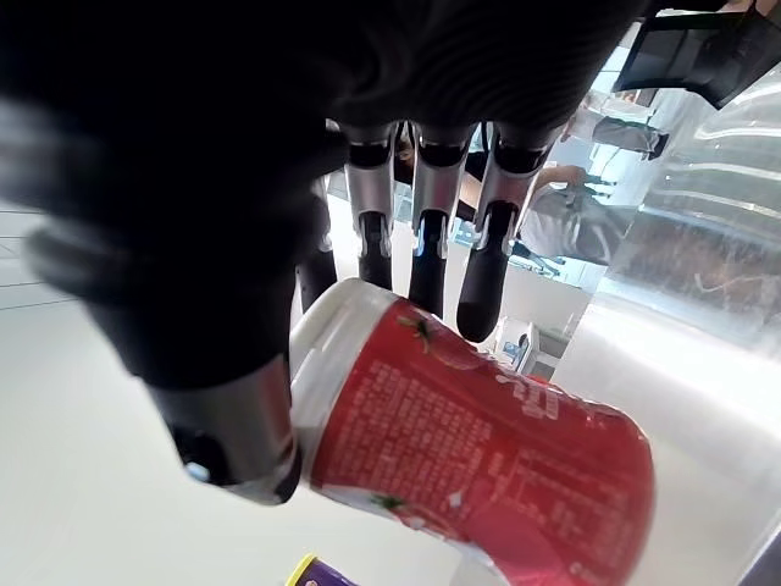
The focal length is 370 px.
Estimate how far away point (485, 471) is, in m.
0.091
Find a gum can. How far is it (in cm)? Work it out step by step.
Pixel: (488, 453)
Opposite edges: (422, 532), (507, 362)
Apparent span = √((507 - 422)² + (532 - 362)²) = 190 px
Actual span ≈ 5.1 cm
Distance from the camera = focal length · actual span / apparent span = 370 · 5.1 / 190 = 9.9 cm
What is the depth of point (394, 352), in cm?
9.6
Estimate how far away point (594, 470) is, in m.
0.090
